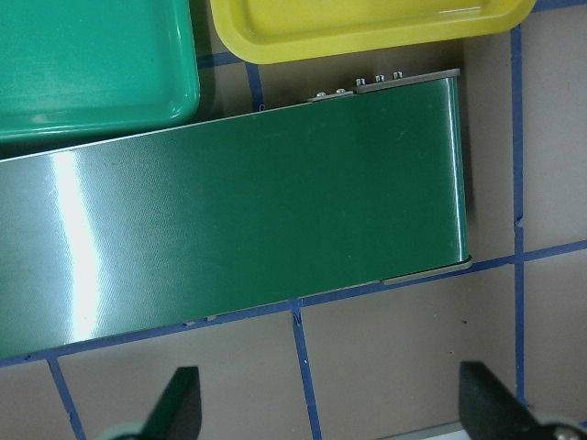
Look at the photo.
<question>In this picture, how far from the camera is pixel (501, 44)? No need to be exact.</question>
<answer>~38 centimeters</answer>
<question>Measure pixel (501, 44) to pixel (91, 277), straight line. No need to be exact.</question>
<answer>~40 centimeters</answer>
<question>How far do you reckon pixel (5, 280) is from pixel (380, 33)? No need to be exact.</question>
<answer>~35 centimeters</answer>
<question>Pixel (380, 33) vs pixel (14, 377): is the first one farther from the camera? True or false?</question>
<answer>False</answer>
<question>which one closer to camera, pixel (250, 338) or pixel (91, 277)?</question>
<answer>Pixel (91, 277)</answer>
